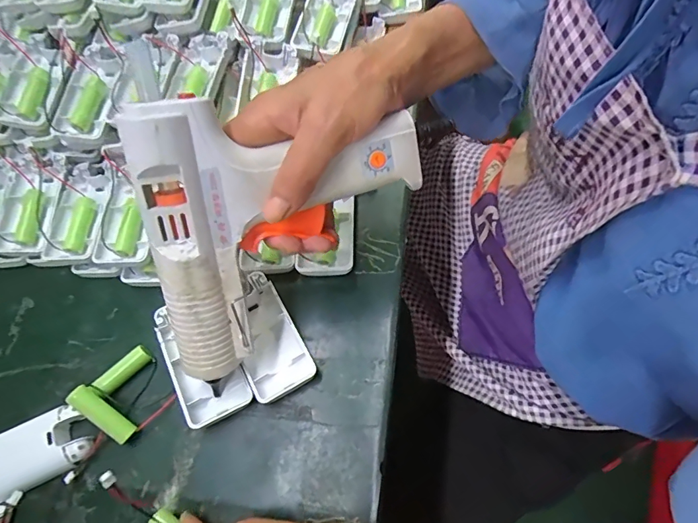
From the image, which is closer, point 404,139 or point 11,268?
point 404,139

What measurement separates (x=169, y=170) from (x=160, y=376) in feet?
0.568

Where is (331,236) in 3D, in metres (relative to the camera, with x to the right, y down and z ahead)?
(-0.011, -0.016, 0.282)

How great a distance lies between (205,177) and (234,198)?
0.019 meters

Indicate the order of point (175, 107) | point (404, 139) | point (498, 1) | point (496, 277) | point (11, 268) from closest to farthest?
point (175, 107) → point (404, 139) → point (498, 1) → point (11, 268) → point (496, 277)

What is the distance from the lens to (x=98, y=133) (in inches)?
14.74

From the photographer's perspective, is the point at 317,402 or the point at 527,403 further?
the point at 527,403

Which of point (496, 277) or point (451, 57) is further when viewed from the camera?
point (496, 277)

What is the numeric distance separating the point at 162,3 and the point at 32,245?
0.760 feet

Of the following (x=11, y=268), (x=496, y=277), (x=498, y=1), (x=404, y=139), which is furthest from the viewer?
(x=496, y=277)

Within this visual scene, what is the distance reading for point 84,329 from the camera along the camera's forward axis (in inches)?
13.79

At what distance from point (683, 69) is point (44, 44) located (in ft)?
1.631

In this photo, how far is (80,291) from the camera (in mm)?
367

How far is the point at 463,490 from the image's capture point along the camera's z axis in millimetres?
458

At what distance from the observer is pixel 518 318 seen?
45.7cm

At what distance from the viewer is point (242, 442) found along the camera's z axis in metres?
0.301

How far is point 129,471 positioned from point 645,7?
1.217 ft

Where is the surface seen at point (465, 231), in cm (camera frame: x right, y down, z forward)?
(15.3, -3.9, 57.4)

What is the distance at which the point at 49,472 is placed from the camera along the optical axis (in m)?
0.297

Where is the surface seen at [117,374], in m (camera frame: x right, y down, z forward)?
(-0.169, 0.082, 0.320)

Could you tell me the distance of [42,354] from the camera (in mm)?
344

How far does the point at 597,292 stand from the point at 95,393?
0.332 metres

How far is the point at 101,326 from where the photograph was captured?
34.9 cm
